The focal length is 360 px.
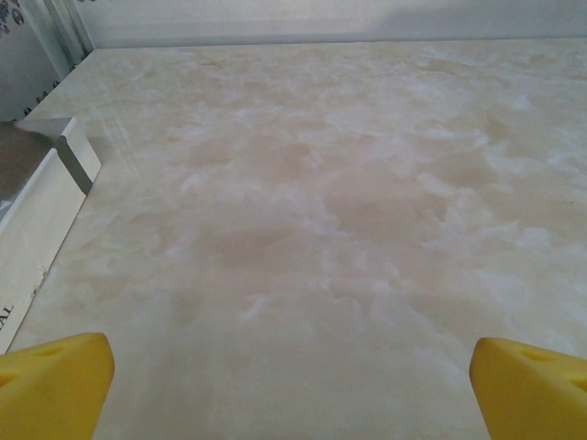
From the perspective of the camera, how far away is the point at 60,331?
17.3cm

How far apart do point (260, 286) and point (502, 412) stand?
12.0 centimetres

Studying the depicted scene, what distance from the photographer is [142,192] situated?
23.7 cm

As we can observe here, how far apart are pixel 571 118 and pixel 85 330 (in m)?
0.34

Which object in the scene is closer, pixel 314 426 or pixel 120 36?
pixel 314 426

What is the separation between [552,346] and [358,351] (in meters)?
0.08

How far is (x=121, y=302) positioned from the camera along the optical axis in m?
0.18

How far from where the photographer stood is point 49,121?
0.744ft

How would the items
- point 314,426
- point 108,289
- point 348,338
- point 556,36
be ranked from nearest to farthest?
point 314,426 → point 348,338 → point 108,289 → point 556,36

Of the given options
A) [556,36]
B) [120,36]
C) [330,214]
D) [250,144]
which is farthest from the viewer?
[120,36]

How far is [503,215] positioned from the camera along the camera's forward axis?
20.4 cm

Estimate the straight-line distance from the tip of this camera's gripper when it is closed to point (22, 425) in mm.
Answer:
57

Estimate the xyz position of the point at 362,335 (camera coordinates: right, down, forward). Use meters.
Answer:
(0.034, 0.051, 0.163)

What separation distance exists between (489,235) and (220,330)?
0.15 meters

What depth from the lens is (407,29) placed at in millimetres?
387

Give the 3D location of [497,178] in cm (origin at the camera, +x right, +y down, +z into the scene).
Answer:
(13.2, -2.8, 22.5)

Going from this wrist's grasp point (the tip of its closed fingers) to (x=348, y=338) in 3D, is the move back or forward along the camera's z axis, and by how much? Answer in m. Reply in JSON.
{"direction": "forward", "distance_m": 0.069}

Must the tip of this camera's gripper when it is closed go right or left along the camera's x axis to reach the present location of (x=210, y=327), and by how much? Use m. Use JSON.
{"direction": "left", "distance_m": 0.037}

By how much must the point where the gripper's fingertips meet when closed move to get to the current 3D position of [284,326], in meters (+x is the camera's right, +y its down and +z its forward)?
(-0.002, 0.014, 0.075)

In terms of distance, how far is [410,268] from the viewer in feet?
0.61

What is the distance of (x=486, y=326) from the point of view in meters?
0.16

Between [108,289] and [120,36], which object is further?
[120,36]

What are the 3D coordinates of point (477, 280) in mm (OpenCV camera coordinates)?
(94, 29, 178)

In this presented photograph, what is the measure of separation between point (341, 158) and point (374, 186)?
3.5 centimetres

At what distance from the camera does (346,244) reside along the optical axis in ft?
0.65

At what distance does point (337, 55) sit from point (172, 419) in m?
0.33

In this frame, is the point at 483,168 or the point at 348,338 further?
the point at 483,168
